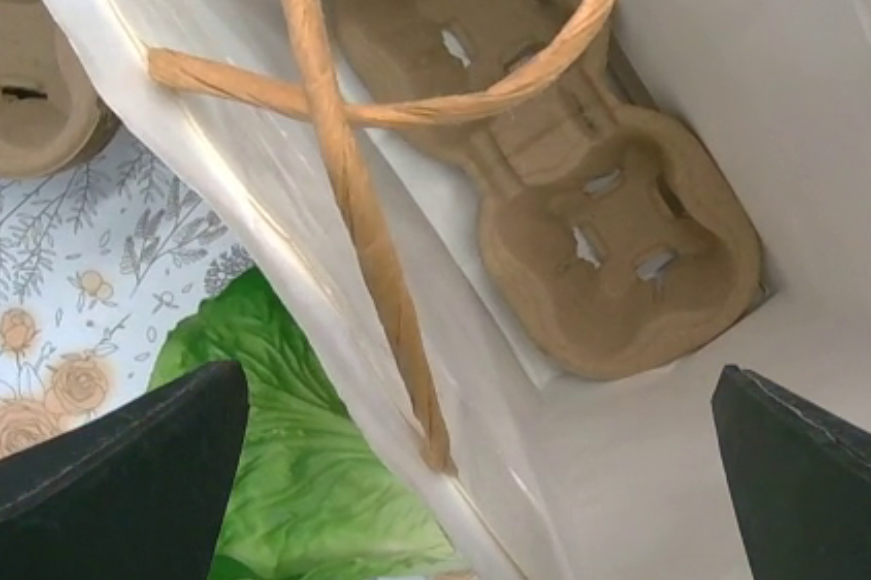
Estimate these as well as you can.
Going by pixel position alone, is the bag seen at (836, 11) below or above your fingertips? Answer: above
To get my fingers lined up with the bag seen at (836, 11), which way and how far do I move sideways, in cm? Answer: 7.4 centimeters to the right
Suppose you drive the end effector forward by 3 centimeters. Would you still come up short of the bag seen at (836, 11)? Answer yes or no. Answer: yes
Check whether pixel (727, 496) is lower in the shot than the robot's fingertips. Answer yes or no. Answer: yes
